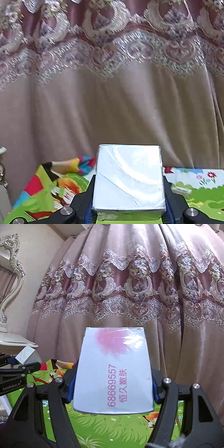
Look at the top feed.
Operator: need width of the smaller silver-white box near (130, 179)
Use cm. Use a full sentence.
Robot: The real-world width of the smaller silver-white box near (130, 179) is close to 3.9 cm.
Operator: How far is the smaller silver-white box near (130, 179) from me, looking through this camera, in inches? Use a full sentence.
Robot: The camera is separated from the smaller silver-white box near (130, 179) by 3.7 in.
